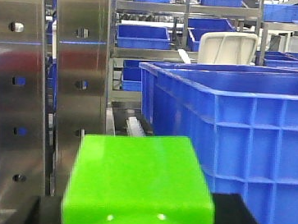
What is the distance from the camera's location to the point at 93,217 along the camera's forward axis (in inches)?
3.38

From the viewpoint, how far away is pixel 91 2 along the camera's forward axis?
341 mm

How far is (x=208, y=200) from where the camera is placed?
0.09m

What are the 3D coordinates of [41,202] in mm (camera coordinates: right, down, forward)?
(-29, 24, 109)

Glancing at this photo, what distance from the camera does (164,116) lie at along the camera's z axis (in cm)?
63.4

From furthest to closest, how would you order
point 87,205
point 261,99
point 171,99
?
point 171,99, point 261,99, point 87,205

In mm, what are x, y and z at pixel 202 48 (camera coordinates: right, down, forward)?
(329, -398, 2531)

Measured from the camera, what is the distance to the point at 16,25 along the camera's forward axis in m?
0.34

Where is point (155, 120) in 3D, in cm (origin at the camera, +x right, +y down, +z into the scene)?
(1.2, 1.5, 74.4)

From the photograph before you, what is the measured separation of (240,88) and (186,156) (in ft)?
2.30

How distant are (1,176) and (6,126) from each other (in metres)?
0.05

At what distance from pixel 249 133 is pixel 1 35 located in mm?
229

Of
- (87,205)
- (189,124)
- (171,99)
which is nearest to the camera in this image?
(87,205)

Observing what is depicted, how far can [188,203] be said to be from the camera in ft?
0.28

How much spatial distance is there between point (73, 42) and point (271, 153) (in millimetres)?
202

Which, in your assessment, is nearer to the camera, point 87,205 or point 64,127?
point 87,205

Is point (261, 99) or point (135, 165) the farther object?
point (261, 99)

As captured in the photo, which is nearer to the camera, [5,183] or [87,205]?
[87,205]

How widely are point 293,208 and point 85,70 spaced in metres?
0.23

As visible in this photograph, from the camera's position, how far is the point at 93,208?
0.09 m

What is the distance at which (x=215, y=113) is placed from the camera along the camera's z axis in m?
0.36

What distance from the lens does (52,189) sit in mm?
400

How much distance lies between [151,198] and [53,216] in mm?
32
